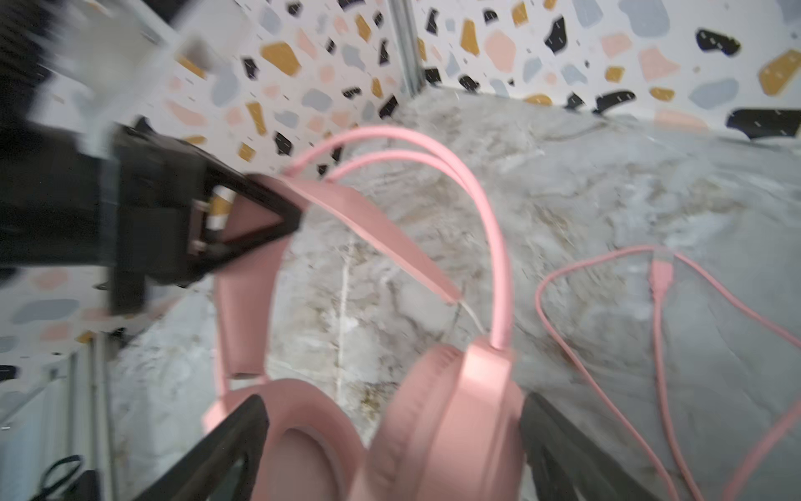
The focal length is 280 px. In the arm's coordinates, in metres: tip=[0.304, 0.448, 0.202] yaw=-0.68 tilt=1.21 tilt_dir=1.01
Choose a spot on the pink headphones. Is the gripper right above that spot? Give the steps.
Pink headphones: pixel (463, 460)
Spot straight below the gripper: (390, 408)
Error right in the picture ~ 0.022 m
Error up in the picture ~ -0.014 m
Picture right, in the arm's axes = (cos(yaw), sin(yaw)) = (cos(-0.68), sin(-0.68)) = (0.778, -0.629)
Picture up, in the arm's axes = (-sin(yaw), cos(yaw)) = (0.629, 0.778)
Move = error right * picture right + error up * picture up = 0.022 * (0.778, -0.629) + (-0.014) * (0.629, 0.778) = (0.008, -0.025) m
New position = tip + move = (0.304, 0.448) + (0.008, -0.025) = (0.312, 0.423) m
Distance to move = sqrt(0.008**2 + (-0.025)**2) = 0.026 m
Lined up (within 0.02 m)? 0.026 >= 0.02, so no
